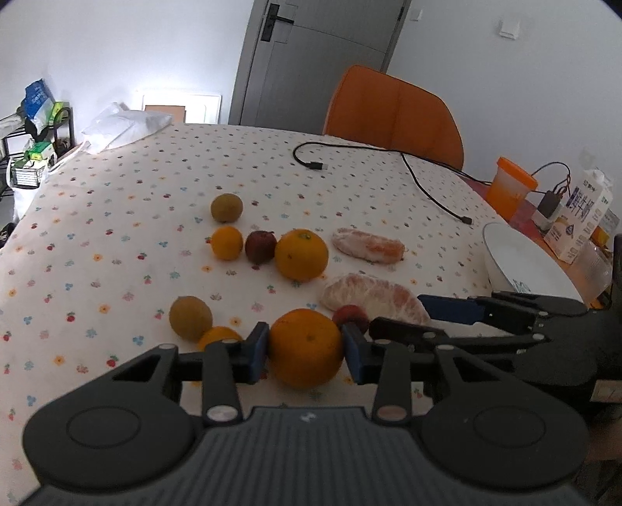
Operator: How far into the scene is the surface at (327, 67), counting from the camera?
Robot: 1437 millimeters
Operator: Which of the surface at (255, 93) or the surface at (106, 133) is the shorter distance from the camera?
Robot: the surface at (106, 133)
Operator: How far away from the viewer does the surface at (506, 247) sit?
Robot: 337 millimeters
